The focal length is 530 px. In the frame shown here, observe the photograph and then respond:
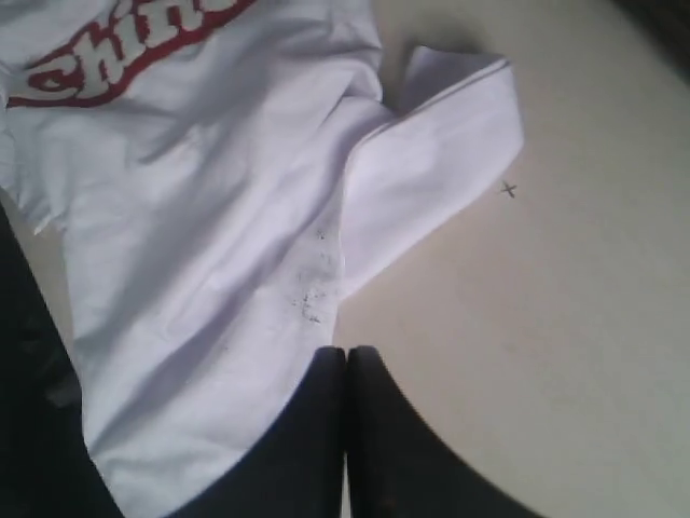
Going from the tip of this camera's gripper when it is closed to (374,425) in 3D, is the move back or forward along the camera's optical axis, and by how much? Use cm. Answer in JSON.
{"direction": "back", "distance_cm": 3.7}

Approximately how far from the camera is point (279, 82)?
30.4cm

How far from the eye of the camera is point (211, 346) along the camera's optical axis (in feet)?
1.041

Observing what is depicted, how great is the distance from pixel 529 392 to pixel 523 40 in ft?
0.632

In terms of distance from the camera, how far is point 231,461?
0.317m

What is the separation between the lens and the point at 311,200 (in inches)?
11.86

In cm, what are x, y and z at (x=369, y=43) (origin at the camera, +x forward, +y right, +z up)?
(32.5, 1.6, 11.8)

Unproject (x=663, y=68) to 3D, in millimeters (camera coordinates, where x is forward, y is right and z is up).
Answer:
(273, 163, 86)

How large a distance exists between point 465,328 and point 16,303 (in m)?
0.338

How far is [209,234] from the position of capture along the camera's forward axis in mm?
326

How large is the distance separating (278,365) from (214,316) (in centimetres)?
4.9

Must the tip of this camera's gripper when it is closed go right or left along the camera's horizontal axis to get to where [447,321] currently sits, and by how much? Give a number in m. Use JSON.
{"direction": "right", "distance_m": 0.056}

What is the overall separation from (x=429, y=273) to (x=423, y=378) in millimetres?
57

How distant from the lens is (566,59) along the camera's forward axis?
0.293 meters

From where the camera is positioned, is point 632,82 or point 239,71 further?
point 239,71

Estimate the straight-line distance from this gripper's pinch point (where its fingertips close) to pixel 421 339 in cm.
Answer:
18.0

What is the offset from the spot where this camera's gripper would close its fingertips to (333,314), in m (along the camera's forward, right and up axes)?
(0.184, -0.007, -0.010)

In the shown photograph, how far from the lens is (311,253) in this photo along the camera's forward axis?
0.302 m

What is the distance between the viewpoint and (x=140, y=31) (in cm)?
40.2

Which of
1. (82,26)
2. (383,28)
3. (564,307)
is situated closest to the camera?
(564,307)

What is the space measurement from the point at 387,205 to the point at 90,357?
0.704 ft

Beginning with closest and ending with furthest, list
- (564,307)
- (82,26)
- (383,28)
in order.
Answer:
(564,307) < (383,28) < (82,26)

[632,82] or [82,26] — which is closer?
[632,82]

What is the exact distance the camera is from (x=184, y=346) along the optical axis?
1.077 feet

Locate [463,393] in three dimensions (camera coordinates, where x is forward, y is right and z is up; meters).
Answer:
(0.281, 0.063, -0.082)

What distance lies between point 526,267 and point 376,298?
3.30 inches

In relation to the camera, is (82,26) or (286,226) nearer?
(286,226)
